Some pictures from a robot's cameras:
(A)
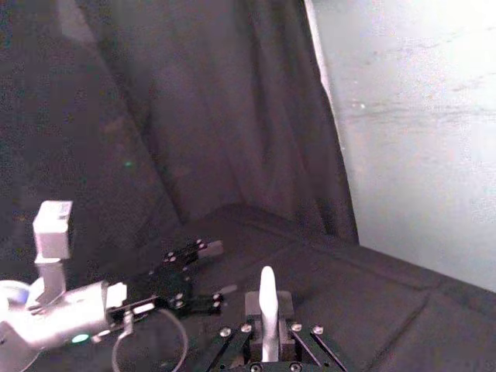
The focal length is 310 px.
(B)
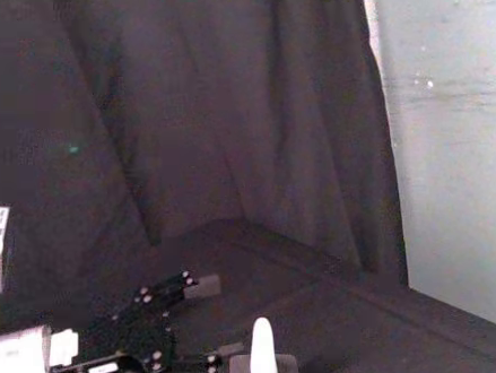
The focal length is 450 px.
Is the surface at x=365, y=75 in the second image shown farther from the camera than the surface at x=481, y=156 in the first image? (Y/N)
Y
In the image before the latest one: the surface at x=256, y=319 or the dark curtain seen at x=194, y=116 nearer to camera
the surface at x=256, y=319
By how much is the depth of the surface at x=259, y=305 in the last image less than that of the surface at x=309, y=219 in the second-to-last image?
35.8 cm
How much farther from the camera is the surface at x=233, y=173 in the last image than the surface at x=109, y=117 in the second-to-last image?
15.8 cm
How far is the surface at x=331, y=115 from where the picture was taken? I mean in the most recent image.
approximately 84.4 cm
